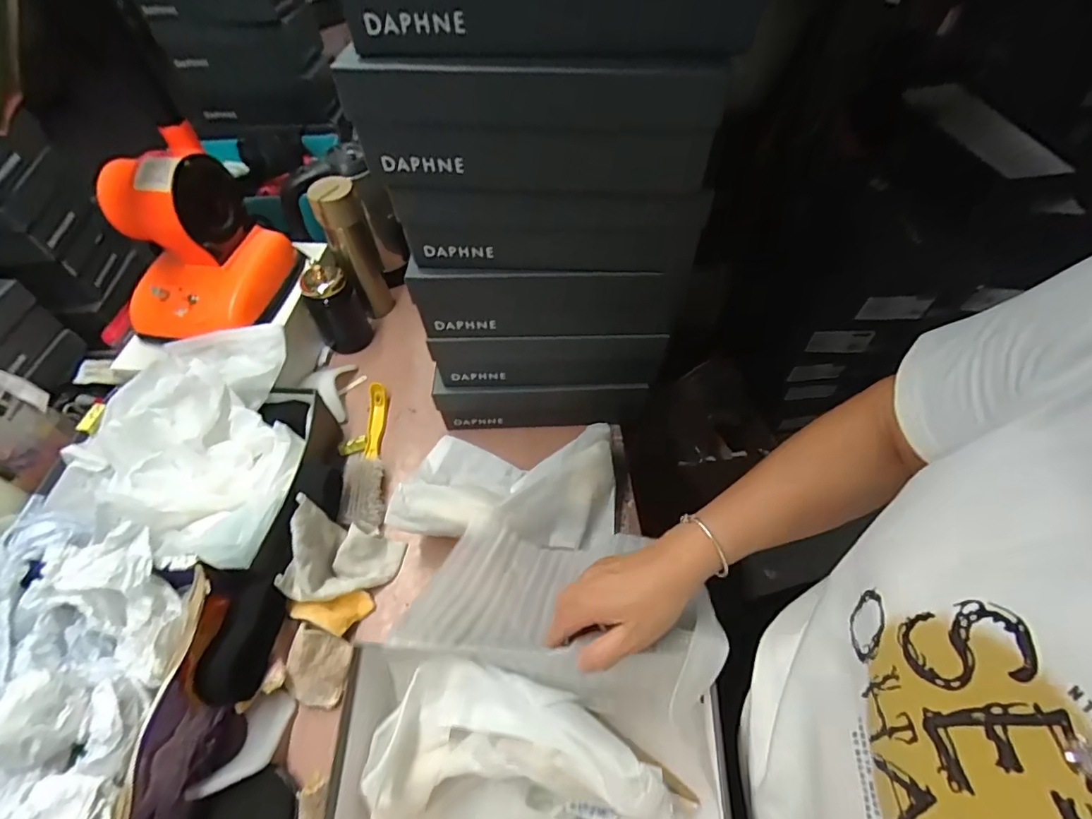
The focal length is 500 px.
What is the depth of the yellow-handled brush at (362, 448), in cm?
71.9
